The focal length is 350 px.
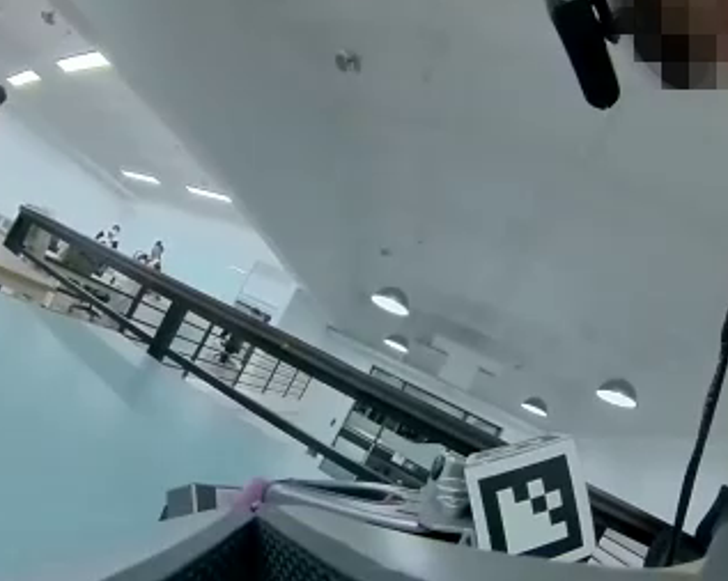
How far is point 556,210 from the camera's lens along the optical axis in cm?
358.0

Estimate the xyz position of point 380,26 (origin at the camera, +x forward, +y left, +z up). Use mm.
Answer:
(2486, -236, 2069)

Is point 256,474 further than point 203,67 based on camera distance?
No

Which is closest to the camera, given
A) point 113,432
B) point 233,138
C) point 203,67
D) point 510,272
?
point 113,432

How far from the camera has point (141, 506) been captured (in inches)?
10.09

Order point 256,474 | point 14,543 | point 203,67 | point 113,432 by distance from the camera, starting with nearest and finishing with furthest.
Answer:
point 14,543
point 113,432
point 256,474
point 203,67

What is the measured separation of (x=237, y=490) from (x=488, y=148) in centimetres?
359.8

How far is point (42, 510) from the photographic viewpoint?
0.159m

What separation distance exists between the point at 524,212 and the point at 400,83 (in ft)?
6.062

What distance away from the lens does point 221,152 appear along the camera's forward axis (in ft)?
10.510

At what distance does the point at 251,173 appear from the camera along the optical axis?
3.690m

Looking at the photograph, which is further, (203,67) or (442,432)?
(203,67)

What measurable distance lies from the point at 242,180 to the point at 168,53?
1754 millimetres

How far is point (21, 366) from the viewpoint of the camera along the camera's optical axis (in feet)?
1.096

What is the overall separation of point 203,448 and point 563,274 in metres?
4.704

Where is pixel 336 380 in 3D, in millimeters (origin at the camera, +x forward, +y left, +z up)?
(941, 70, -247)

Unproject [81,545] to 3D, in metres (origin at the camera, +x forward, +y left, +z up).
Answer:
(0.159, 0.199, -0.193)

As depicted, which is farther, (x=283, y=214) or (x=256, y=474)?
(x=283, y=214)

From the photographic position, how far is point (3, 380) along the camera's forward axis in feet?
0.892

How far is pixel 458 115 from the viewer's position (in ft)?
9.989

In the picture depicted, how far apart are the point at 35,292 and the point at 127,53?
1807mm

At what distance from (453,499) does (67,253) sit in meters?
2.893

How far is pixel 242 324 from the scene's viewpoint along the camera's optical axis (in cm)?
100.7
